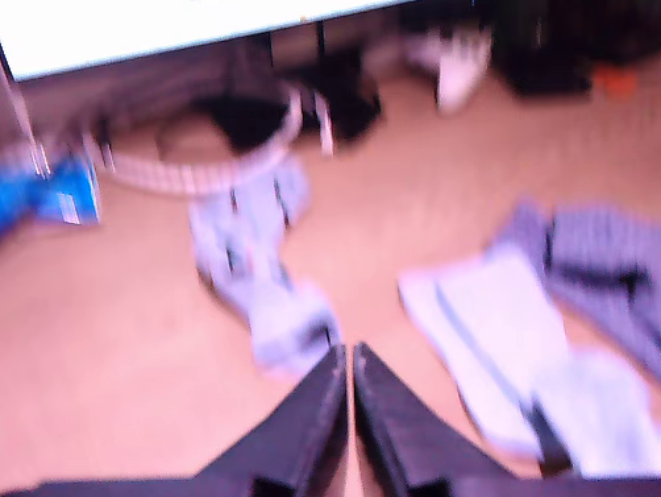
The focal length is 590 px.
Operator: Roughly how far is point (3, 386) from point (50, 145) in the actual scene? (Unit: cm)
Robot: About 28.3 centimeters apart.
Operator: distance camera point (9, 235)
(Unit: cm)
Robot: Roughly 51.3 centimeters.
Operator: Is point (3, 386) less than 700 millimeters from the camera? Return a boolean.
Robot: true
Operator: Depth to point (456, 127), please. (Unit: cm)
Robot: Around 66.0 centimeters.
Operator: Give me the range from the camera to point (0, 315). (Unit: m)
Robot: Around 0.446 meters.
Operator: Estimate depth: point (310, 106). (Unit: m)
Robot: It's roughly 0.662 meters from the lens.
